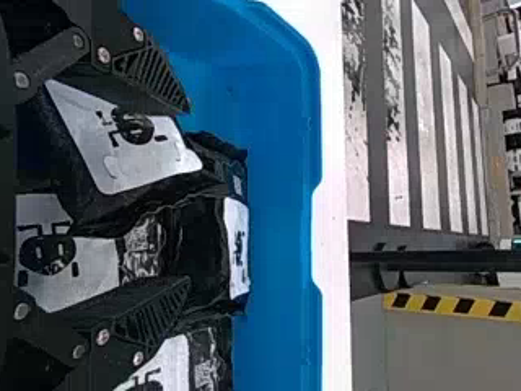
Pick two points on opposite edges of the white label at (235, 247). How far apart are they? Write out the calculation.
Real span ≈ 6.4 cm
Edges: (235, 201), (237, 295)
Span in the image = √((237 − 235)² + (295 − 201)²) = 94 px
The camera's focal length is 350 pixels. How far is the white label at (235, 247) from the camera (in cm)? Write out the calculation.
Distance = focal length × real span ÷ span in the image = 350 × 6.4 ÷ 94 = 23.8 cm
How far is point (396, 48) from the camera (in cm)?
295.2
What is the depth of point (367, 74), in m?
2.402
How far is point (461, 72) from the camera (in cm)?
496.1
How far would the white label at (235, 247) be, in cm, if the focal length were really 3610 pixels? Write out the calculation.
Distance = focal length × real span ÷ span in the image = 3610 × 6.4 ÷ 94 = 245.8 cm
